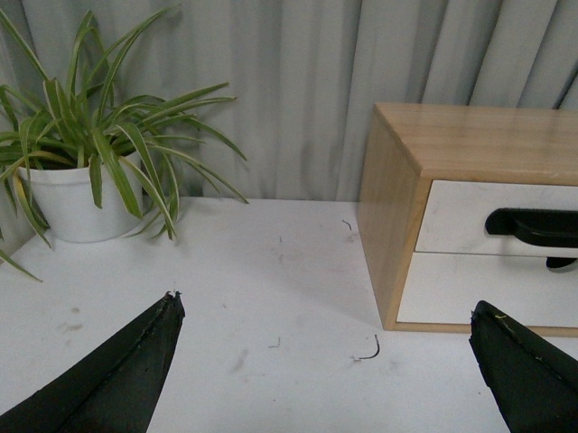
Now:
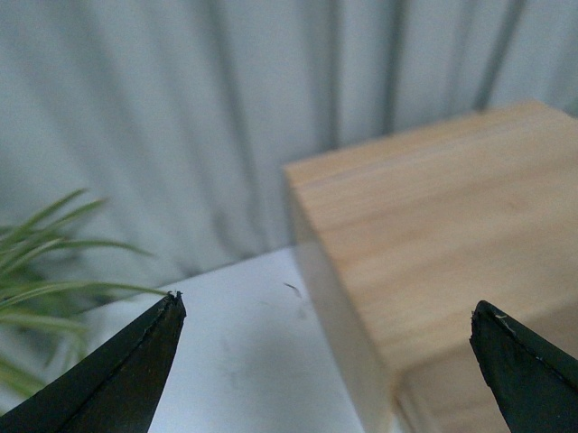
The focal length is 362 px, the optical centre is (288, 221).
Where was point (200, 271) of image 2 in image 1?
[275, 196]
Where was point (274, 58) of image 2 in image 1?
[390, 22]
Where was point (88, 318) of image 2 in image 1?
[182, 201]
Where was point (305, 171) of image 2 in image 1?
[390, 109]
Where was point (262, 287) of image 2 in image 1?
[322, 217]
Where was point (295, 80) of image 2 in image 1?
[401, 45]
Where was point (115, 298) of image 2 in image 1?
[206, 194]
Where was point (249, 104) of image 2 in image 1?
[362, 53]
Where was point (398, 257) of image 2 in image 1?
[447, 142]
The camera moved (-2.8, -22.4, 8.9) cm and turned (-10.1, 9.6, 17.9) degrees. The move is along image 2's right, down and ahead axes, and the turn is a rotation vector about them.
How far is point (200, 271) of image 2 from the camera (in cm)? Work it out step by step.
Match in image 1: (275, 196)
Lens distortion: small
With the camera's turn undone = (275, 196) rotated by (10.1, -9.6, -17.9) degrees = (195, 145)
Shift in y = 145 - 271 = -126 px
Pixels from centre = 145 - 221 = -76 px
Depth = (focal length * move down - pixels from centre * move ahead) / shift = (362 * (-22.4) - (-76) * 8.9) / (-126) = (-8108.8 - (-676.4)) / (-126) = -7432.4 / (-126) = 59.0 cm
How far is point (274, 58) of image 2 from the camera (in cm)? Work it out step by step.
Match in image 1: (390, 22)
Lens distortion: small
With the camera's turn undone = (390, 22) rotated by (10.1, -9.6, -17.9) degrees = (254, -81)
Shift in y = -81 - 58 = -139 px
Pixels from centre = -81 - 221 = -302 px
Depth = (focal length * move down - pixels from centre * move ahead) / shift = (362 * (-22.4) - (-302) * 8.9) / (-139) = (-8108.8 - (-2687.8)) / (-139) = -5421 / (-139) = 39.0 cm
